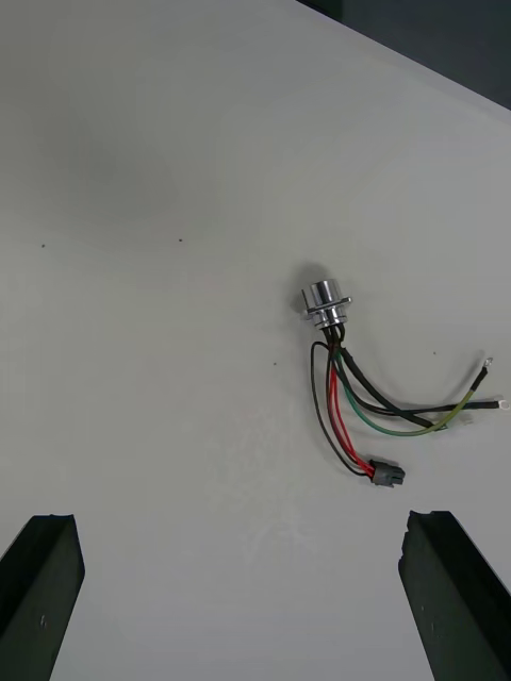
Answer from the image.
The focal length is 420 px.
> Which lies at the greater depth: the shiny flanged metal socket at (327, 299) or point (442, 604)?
the shiny flanged metal socket at (327, 299)
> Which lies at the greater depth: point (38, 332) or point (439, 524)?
point (38, 332)
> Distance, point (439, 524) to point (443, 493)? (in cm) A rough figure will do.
~27 cm
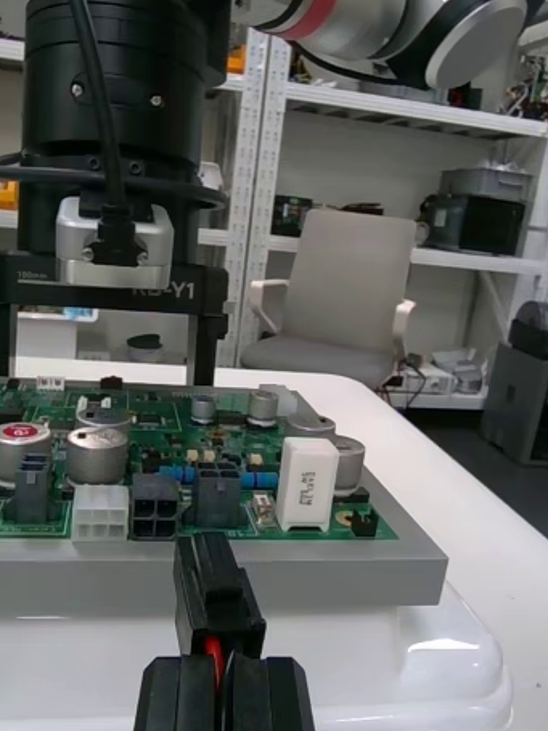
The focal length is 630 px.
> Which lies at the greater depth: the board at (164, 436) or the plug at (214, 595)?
the board
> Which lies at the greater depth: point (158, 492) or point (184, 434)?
point (184, 434)
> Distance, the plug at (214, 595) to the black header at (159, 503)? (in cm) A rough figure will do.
~6 cm
